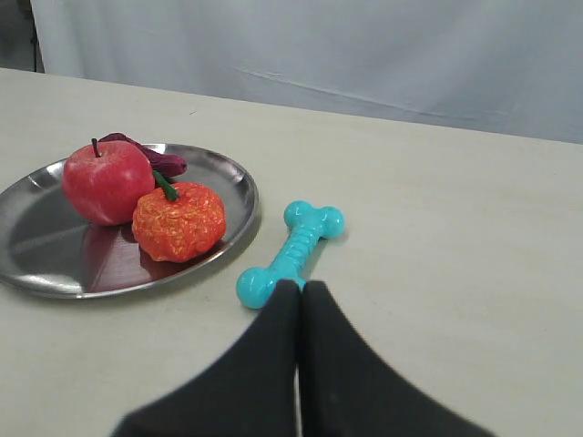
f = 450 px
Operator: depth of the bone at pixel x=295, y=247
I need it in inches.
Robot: Roughly 14.6in from the viewpoint.
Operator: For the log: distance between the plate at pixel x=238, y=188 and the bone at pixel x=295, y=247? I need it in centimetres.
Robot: I get 13.0cm.
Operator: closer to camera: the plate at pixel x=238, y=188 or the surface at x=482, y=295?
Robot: The surface at x=482, y=295 is nearer the lens.
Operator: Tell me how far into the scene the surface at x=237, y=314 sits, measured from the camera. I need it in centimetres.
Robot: About 34.0cm.
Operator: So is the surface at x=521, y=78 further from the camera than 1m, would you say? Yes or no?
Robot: No.
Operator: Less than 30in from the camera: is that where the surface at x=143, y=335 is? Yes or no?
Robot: Yes.
